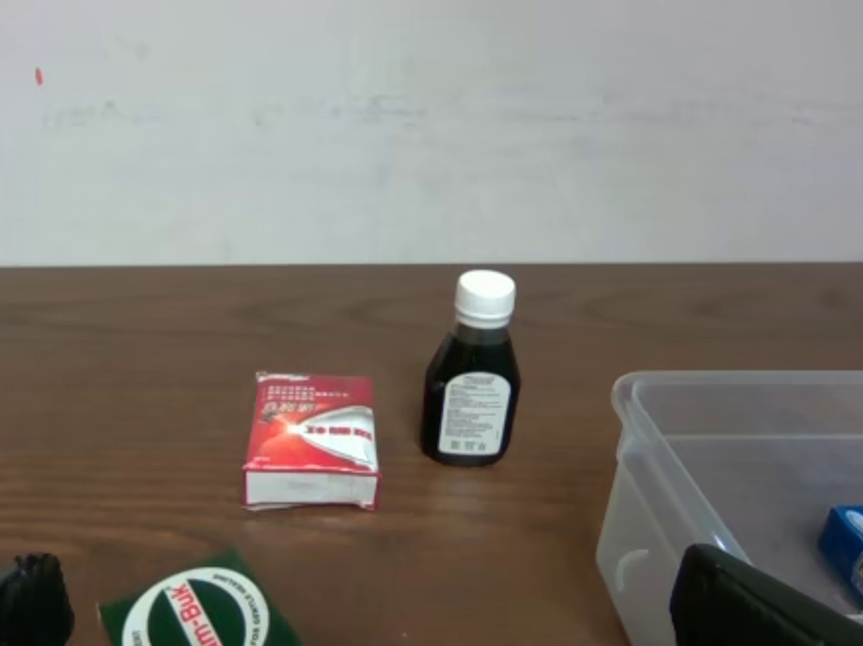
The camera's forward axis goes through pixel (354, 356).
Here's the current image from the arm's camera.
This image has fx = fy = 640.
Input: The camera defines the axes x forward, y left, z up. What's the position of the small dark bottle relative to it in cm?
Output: (34.1, -6.2, -1.0)
